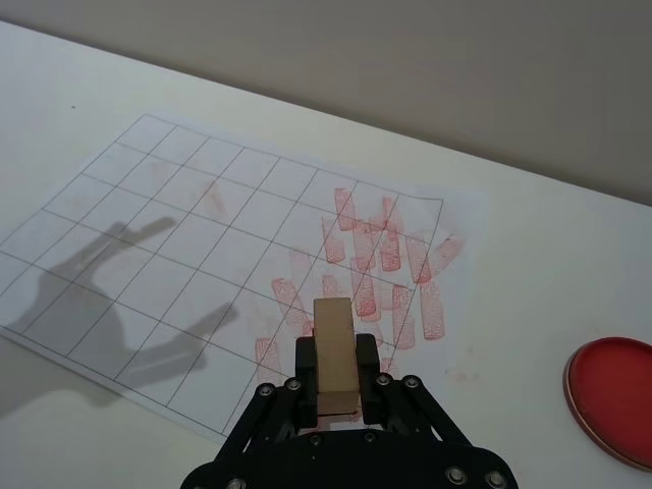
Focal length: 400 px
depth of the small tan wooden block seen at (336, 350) 6.4 inches.
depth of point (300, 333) 9.3 inches.
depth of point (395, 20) 11.5 inches.
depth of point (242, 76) 14.8 inches.
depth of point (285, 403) 5.5 inches.
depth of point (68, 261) 10.3 inches.
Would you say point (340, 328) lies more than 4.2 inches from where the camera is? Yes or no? Yes.
